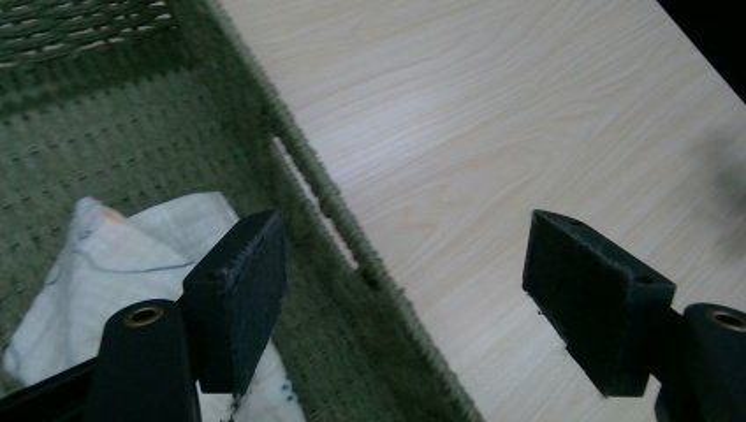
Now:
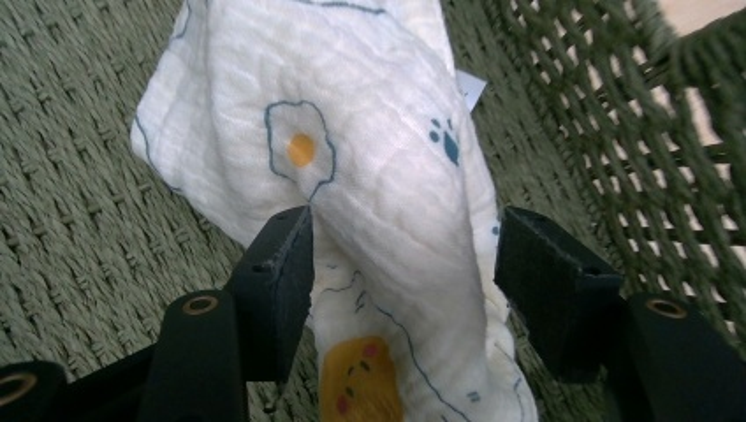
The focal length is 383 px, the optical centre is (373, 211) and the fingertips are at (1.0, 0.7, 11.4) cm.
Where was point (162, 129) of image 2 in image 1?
[32, 352]
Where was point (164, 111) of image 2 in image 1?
[34, 338]
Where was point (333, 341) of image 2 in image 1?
out of view
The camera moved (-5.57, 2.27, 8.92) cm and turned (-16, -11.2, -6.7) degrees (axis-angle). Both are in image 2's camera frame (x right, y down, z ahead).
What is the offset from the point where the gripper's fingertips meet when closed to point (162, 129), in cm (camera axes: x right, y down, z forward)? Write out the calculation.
Same point in image 1: (32, 352)
Lens distortion: small
With the camera's turn undone = (32, 352) rotated by (16, 11.2, 6.7) degrees = (153, 199)
Disparity in y = 199 - 129 = 70 px
Pixels from centre = 199 - 211 = -12 px
Depth = (focal length · move down - pixels from centre · move ahead) / disparity = (383 · 2.27 - (-12) · 8.92) / 70 = (869.41 - (-107.04)) / 70 = 976.45 / 70 = 13.9 cm
Right of the camera = (x - centre x) · depth / focal length = (162 - 373) · 13.9 / 383 = -7.7 cm
Down from the camera = (y - centre y) · depth / focal length = (129 - 211) · 13.9 / 383 = -3.0 cm
Offset = (right, down, depth) - fingertips = (-7.7, -3.0, 13.9) - (1.0, 0.7, 11.4) = (-8.7, -3.7, 2.5) cm
Is that point where the fingertips would close? no
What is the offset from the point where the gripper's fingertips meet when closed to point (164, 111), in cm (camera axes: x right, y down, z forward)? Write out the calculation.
Same point in image 1: (34, 338)
Lens distortion: small
With the camera's turn undone = (34, 338) rotated by (16, 11.2, 6.7) degrees = (153, 188)
Disparity in y = 188 - 111 = 77 px
Pixels from centre = 188 - 211 = -23 px
Depth = (focal length · move down - pixels from centre · move ahead) / disparity = (383 · 2.27 - (-23) · 8.92) / 77 = (869.41 - (-205.16)) / 77 = 1074.57 / 77 = 14.0 cm
Right of the camera = (x - centre x) · depth / focal length = (164 - 373) · 14.0 / 383 = -7.6 cm
Down from the camera = (y - centre y) · depth / focal length = (111 - 211) · 14.0 / 383 = -3.7 cm
Offset = (right, down, depth) - fingertips = (-7.6, -3.7, 14.0) - (1.0, 0.7, 11.4) = (-8.6, -4.4, 2.6) cm
Is that point where the fingertips would close? no
